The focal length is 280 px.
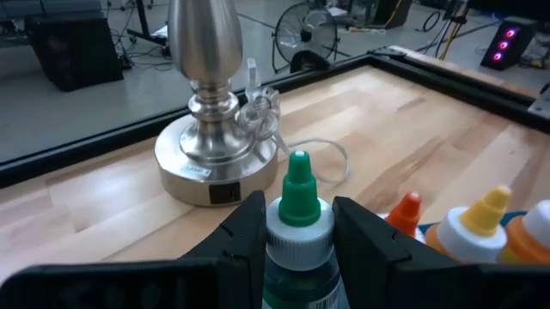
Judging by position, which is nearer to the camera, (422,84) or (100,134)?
(100,134)

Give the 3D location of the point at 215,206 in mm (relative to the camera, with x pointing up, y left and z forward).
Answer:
(-47, 59, 265)

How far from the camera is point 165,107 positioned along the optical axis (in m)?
2.038

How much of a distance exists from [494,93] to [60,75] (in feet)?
8.561

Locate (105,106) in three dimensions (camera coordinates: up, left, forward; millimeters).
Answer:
(375, 1262, 2023)

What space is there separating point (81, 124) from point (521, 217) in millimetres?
2227

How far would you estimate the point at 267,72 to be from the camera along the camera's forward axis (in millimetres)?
2488

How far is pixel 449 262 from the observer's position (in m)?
0.060

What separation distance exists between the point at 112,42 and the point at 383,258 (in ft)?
8.801

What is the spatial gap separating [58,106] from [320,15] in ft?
7.185

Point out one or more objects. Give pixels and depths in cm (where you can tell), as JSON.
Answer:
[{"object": "green squeeze bottle", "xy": [299, 193], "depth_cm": 9.3}, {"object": "white collar", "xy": [299, 233]}]

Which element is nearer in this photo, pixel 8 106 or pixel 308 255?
pixel 308 255

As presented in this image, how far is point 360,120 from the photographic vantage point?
403mm

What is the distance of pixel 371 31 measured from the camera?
353.2 cm

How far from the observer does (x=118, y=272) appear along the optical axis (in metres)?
0.036

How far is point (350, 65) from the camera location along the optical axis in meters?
0.549

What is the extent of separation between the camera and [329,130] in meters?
0.381

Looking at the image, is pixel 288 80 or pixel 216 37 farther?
pixel 288 80
